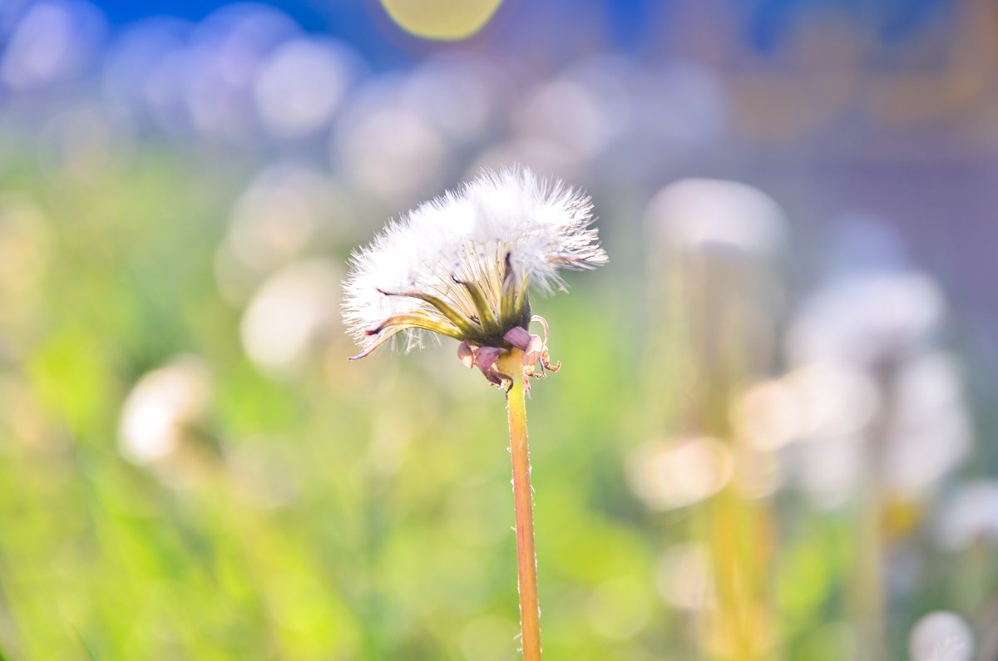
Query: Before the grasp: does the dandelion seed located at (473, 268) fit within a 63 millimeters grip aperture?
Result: Yes
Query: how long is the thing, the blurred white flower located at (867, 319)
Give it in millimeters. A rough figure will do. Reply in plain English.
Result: That's around 34 millimeters.
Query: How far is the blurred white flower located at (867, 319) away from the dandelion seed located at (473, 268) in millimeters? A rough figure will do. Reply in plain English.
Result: ~165 millimeters
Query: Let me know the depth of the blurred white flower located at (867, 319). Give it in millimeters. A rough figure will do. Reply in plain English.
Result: That's 345 millimeters.
